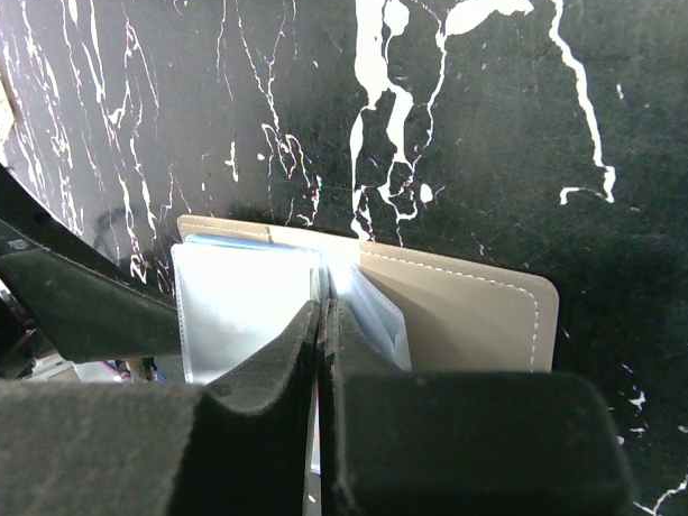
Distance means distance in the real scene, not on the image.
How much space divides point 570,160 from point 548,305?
3.3 cm

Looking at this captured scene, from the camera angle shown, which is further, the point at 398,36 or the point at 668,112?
the point at 398,36

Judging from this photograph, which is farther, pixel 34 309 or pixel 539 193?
pixel 34 309

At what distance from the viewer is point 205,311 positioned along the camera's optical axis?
15.9 cm

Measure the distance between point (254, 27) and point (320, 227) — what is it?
0.068 meters

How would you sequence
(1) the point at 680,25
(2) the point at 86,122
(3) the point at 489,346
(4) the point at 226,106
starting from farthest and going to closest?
(2) the point at 86,122 → (4) the point at 226,106 → (3) the point at 489,346 → (1) the point at 680,25

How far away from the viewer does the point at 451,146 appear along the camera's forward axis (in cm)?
10.5

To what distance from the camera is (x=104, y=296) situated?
0.558 feet

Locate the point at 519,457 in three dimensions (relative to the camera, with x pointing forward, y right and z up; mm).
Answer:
(30, 12, -14)

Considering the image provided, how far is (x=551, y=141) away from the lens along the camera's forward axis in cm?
8.9

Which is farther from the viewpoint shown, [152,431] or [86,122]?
[86,122]

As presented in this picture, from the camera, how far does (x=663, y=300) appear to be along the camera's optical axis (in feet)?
0.273

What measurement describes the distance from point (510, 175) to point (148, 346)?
155 mm

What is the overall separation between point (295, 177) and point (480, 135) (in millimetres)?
70

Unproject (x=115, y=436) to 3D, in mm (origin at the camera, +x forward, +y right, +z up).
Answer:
(31, -16, -12)

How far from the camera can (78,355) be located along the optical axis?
0.619 feet

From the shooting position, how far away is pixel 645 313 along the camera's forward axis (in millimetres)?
86

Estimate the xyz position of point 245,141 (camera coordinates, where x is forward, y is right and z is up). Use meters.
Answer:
(0.165, -0.037, 0.043)

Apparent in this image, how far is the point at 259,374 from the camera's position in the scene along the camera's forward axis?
82 millimetres

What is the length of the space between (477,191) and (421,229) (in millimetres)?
20

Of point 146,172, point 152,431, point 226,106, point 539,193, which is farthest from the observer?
point 146,172

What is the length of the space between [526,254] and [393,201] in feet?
0.128

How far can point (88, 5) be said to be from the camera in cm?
22.7
